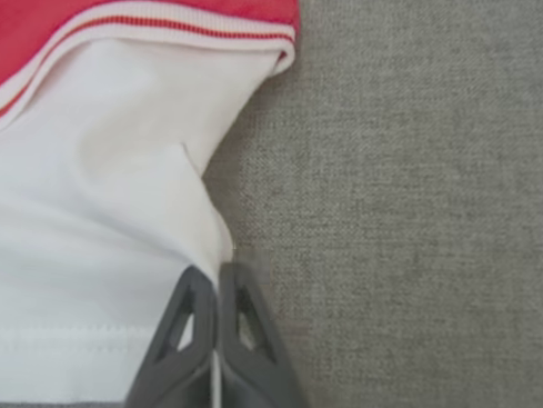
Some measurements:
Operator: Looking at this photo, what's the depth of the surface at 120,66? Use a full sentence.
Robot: The camera is separated from the surface at 120,66 by 0.136m.
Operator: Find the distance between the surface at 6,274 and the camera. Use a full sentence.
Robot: From the lens, the surface at 6,274 is about 0.130m away.
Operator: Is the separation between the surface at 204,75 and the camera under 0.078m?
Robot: no
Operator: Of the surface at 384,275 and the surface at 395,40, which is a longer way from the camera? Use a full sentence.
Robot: Of the surface at 384,275 and the surface at 395,40, the one with the larger depth is the surface at 395,40.
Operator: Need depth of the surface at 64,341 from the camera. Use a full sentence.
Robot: The surface at 64,341 sits 0.125m from the camera.
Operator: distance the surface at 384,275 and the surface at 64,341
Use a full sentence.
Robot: The surface at 384,275 and the surface at 64,341 sit about 0.076m from each other.
